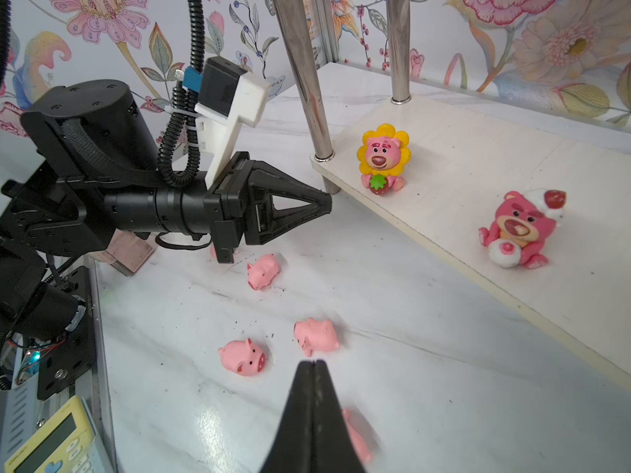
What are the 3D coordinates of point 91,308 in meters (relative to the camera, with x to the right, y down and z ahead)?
(-0.345, 0.102, 0.405)

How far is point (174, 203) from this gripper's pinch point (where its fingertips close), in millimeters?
192

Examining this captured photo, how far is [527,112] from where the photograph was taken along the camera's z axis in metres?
0.422

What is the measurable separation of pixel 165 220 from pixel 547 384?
355mm

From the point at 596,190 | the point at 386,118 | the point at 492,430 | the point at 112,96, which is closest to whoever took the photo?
the point at 112,96

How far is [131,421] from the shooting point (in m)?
0.298

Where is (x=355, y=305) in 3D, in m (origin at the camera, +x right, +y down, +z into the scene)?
(0.047, 0.074, 0.312)

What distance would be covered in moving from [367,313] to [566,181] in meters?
0.231

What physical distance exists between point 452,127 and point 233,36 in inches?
21.83

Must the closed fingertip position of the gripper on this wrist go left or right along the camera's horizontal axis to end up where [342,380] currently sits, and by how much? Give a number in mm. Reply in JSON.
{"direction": "right", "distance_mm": 29}

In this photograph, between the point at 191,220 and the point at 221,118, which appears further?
the point at 191,220

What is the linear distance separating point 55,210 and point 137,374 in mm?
211

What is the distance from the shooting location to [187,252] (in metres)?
0.428

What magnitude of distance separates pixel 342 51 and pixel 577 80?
21.22 inches

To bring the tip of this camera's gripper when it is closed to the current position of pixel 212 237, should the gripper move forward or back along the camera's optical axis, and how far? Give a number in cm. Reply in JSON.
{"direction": "forward", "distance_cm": 12.2}

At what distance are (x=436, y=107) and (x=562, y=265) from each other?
0.839ft

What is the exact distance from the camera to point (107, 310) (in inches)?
15.68

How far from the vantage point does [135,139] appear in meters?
0.199

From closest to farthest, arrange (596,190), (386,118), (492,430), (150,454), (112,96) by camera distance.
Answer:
(112,96)
(492,430)
(596,190)
(150,454)
(386,118)

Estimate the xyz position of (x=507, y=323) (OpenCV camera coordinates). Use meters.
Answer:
(0.186, 0.078, 0.265)

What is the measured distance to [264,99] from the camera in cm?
19.6

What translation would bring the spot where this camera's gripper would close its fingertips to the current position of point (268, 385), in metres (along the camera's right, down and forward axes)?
(-0.046, 0.100, 0.188)

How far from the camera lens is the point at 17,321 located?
32.9 centimetres

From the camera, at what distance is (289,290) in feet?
1.127

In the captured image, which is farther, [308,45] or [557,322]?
[308,45]

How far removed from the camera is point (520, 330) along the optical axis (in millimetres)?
260

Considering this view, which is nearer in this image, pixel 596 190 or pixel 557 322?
pixel 557 322
